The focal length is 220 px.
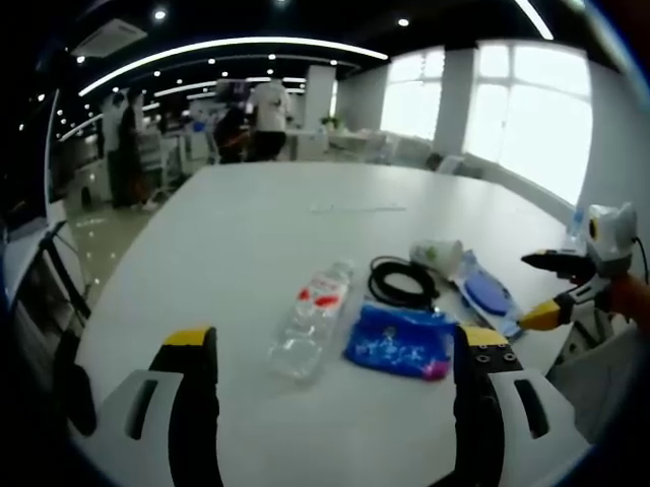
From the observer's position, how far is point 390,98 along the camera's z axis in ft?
12.029

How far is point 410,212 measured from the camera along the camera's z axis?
1.970 ft

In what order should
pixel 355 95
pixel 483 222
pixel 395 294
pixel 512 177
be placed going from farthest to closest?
pixel 355 95
pixel 512 177
pixel 483 222
pixel 395 294

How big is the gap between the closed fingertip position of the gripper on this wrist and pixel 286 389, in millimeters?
120

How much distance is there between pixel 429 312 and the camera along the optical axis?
25.9 centimetres

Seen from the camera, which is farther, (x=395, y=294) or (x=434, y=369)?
(x=395, y=294)

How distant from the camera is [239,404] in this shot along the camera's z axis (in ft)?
0.481

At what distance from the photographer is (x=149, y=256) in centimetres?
30.3

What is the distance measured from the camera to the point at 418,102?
117.51 inches

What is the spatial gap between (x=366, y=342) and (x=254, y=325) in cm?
13.5

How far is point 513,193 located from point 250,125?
2952 millimetres

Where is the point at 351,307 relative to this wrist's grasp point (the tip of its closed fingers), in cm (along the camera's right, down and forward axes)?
(2.7, 4.3, 15.6)

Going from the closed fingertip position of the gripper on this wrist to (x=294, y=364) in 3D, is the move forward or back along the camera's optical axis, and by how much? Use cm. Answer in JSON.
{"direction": "forward", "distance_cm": 7.2}

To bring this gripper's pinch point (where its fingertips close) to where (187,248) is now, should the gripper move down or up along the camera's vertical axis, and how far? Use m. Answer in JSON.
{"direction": "up", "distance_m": 0.032}

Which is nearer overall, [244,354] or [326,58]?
[244,354]

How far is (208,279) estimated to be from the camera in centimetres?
28.8

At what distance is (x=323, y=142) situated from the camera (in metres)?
2.997

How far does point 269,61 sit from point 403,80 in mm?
3328

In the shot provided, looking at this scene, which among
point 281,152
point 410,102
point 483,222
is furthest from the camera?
point 410,102

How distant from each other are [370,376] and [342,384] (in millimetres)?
31

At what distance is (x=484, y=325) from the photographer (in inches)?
9.96

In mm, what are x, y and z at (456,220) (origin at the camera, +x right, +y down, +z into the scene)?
(383, -55, 597)

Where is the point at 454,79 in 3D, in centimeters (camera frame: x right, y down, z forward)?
(172.2, -226.9, 209.1)

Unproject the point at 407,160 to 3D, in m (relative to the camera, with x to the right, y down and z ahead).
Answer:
(0.905, -0.951, 2.424)

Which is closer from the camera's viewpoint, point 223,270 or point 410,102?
point 223,270

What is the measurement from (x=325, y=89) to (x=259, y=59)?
1.946 m

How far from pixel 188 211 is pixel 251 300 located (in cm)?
37.3
